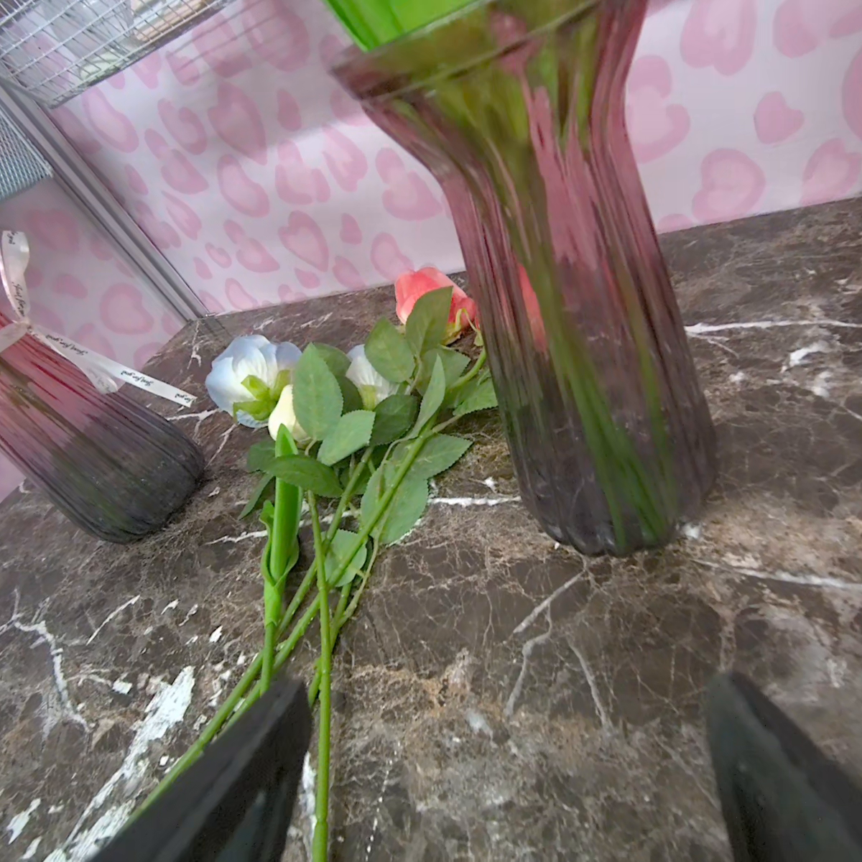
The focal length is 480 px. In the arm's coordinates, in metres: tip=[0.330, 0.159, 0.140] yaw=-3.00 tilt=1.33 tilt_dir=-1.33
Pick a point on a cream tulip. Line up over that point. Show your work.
Cream tulip: pixel (286, 418)
Where the gripper would land: (623, 851)
Offset right in the picture ≈ -0.204 m
Offset up in the picture ≈ 0.244 m
Picture right, in the arm's axes = (cos(yaw), sin(yaw)) = (cos(-3.00), sin(-3.00)) = (-0.990, -0.141)
Picture up, in the arm's axes = (-sin(yaw), cos(yaw)) = (0.141, -0.990)
Move = offset right × picture right + offset up × picture up = -0.204 × (-0.990, -0.141) + 0.244 × (0.141, -0.990) = (0.236, -0.213) m
New position = tip + move = (0.330, 0.159) + (0.236, -0.213) = (0.566, -0.054) m
Distance to move = √(0.236² + (-0.213)²) = 0.318 m
Already lined up (within 0.02 m)? 0.318 ≥ 0.02, so no
